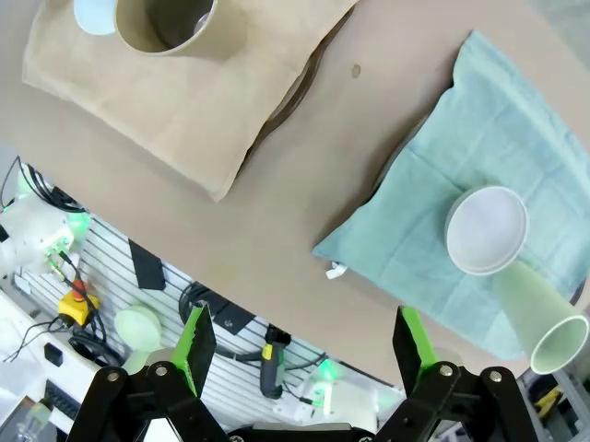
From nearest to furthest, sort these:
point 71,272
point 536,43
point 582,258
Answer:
point 536,43
point 582,258
point 71,272

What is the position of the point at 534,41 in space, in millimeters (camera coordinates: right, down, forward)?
(315, -247, 306)

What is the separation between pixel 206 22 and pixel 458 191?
1.117ft

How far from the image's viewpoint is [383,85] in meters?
0.354

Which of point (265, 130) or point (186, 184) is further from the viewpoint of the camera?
point (186, 184)

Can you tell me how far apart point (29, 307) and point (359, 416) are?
907mm

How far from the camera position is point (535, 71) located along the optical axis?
0.321 m

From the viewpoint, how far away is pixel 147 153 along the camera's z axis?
1.330 feet

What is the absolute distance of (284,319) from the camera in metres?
0.486

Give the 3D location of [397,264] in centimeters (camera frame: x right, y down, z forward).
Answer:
(13.5, 4.7, 42.1)

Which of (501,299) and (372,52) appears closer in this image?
(372,52)

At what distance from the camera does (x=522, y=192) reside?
376mm

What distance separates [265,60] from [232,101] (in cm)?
6.2

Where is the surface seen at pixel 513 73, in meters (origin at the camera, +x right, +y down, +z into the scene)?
(0.278, -0.199, 0.327)

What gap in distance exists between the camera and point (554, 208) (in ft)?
1.236

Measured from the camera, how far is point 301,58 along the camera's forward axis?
34.2 cm

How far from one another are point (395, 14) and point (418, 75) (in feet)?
0.262

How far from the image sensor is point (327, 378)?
708 millimetres

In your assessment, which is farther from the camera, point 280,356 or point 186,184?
point 280,356

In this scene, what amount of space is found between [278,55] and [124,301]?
622 millimetres

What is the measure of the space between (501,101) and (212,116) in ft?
1.139

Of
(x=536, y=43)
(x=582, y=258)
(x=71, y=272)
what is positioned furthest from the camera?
(x=71, y=272)

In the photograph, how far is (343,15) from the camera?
30.9 centimetres
